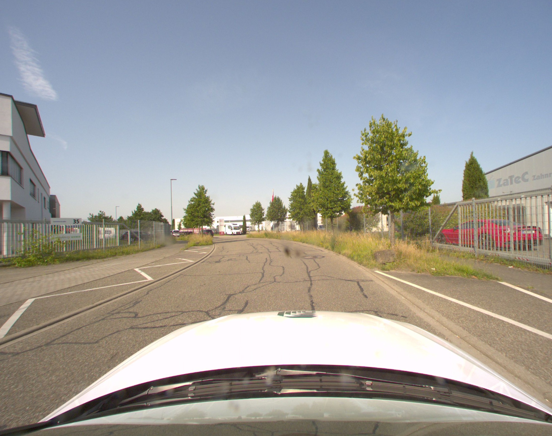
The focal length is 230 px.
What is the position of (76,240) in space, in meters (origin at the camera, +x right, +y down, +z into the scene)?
(-10.55, 1.20, 13.28)

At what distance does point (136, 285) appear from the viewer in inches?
270

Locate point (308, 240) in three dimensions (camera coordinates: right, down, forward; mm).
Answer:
(2786, 1807, 19092)

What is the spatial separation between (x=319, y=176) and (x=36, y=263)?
601 inches

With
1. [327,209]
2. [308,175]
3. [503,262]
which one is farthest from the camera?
[308,175]

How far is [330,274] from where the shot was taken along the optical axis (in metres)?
6.88

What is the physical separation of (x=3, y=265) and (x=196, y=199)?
1413cm

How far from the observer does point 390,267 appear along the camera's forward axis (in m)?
6.95

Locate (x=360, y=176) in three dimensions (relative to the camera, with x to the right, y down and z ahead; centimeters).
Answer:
(338, -162, 901)

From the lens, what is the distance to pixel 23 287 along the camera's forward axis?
23.3 feet

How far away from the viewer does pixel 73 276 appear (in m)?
8.33

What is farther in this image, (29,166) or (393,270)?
(29,166)

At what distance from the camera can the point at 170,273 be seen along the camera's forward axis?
8.45 m

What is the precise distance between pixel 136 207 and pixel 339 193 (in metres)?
55.0

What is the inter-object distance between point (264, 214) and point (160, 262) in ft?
90.2

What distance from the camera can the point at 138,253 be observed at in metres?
15.3

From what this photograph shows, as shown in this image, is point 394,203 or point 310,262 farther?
point 310,262

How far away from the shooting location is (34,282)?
7.62 m

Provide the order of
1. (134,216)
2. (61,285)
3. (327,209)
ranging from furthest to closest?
1. (134,216)
2. (327,209)
3. (61,285)

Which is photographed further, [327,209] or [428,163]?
[327,209]

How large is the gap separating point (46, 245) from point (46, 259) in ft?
2.02

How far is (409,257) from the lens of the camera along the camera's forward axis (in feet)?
23.9

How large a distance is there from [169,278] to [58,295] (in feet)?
8.24
